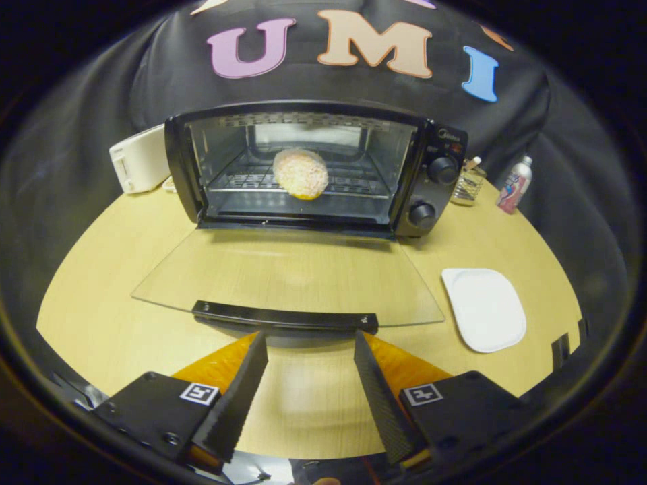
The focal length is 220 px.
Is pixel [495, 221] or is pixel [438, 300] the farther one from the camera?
pixel [495, 221]
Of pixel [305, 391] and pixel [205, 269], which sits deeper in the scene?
pixel [205, 269]
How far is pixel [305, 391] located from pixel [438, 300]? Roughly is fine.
191 millimeters
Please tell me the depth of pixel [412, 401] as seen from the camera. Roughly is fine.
55 millimeters
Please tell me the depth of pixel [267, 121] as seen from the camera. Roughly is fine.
189 millimeters
